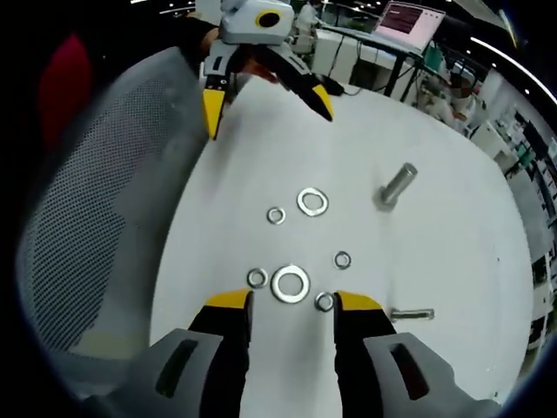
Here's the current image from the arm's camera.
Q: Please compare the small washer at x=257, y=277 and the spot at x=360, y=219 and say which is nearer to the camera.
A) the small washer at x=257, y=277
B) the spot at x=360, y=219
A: A) the small washer at x=257, y=277
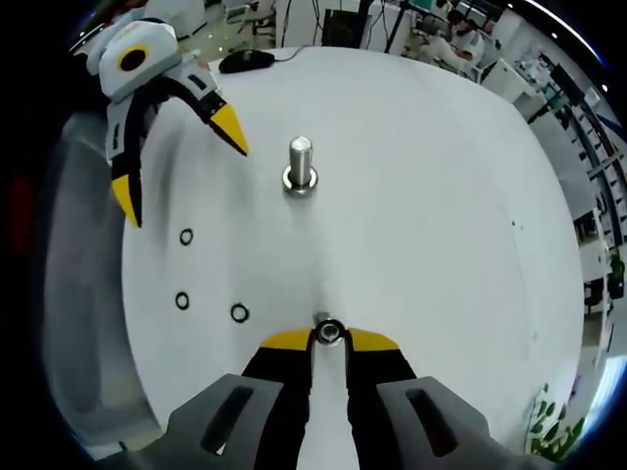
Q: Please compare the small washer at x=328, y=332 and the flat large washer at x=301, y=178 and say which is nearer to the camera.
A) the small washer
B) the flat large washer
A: A) the small washer
